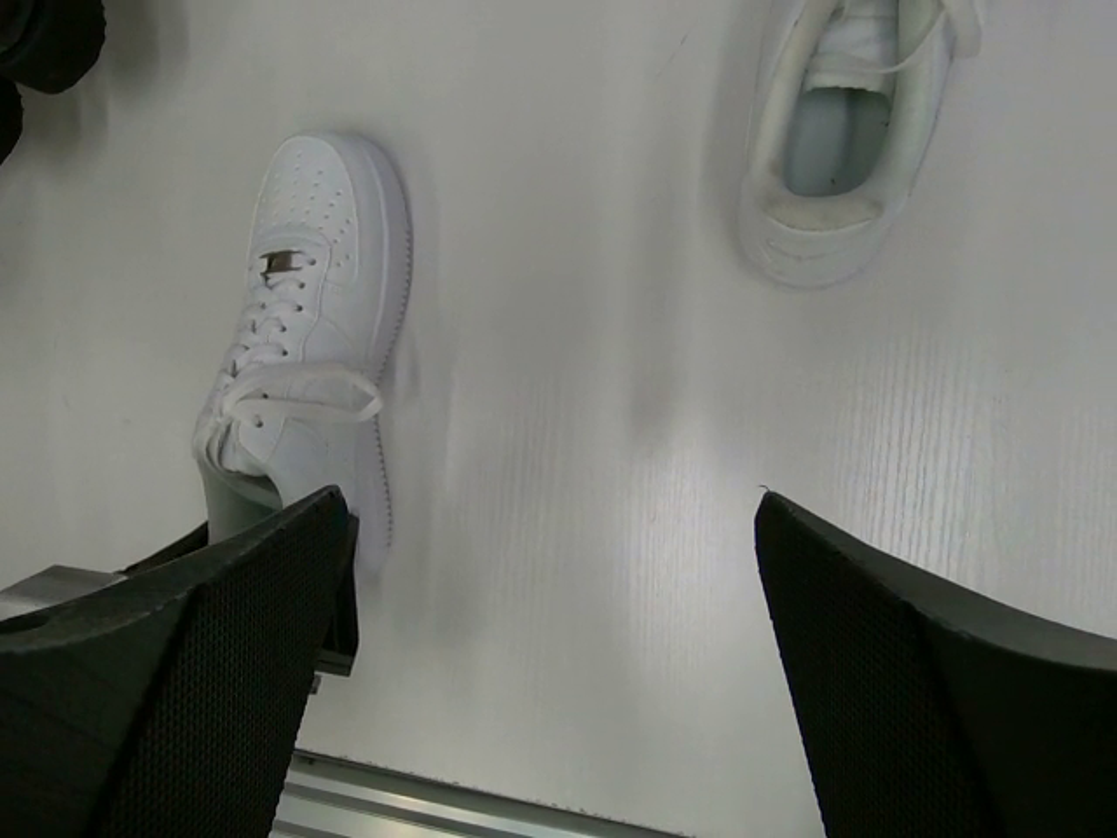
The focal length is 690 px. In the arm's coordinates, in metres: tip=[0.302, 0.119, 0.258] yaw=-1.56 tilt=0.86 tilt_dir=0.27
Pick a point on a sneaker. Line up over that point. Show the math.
Sneaker: at (850, 82)
Going straight down, the gripper lands at: (678, 432)
Error right in the image ~ 0.079 m
Error up in the image ~ 0.153 m
Image right, in the arm's axes = (cos(yaw), sin(yaw)) = (cos(-1.56), sin(-1.56)) = (0.011, -1.000)
Image up, in the arm's axes = (-sin(yaw), cos(yaw)) = (1.000, 0.011)
Move = error right * image right + error up * image up = 0.079 * (0.011, -1.000) + 0.153 * (1.000, 0.011) = (0.154, -0.077) m
Target = tip + move = (0.302, 0.119) + (0.154, -0.077) = (0.456, 0.042) m
Distance to move = sqrt(0.154**2 + (-0.077)**2) = 0.172 m
Lined up before moving (within 0.02 m)? 0.172 >= 0.02, so no
